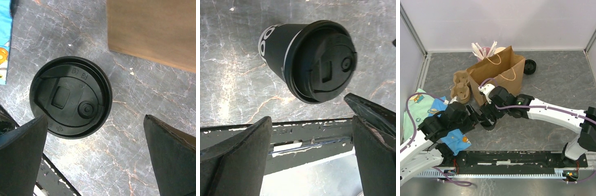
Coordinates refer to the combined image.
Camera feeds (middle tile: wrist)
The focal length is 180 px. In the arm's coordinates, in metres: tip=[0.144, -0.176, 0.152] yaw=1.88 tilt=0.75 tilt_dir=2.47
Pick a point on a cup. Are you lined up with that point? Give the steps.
Cup: at (313, 61)
Spot straight below the gripper: (248, 72)
Gap right in the image: about 0.021 m
Gap up in the image: about 0.042 m
Image right, in the arm's axes = (cos(yaw), sin(yaw)) = (cos(1.88), sin(1.88)) = (-0.304, 0.953)
Image up, in the arm's axes = (-sin(yaw), cos(yaw)) = (-0.953, -0.304)
Move = gap right * image right + gap up * image up = 0.021 * (-0.304, 0.953) + 0.042 * (-0.953, -0.304) = (-0.046, 0.007) m
Target = tip + move = (0.144, -0.176) + (-0.046, 0.007) = (0.098, -0.169) m
Length of the move = sqrt((-0.046)^2 + 0.007^2) = 0.047 m
Lined up (within 0.02 m)? 0.047 >= 0.02, so no
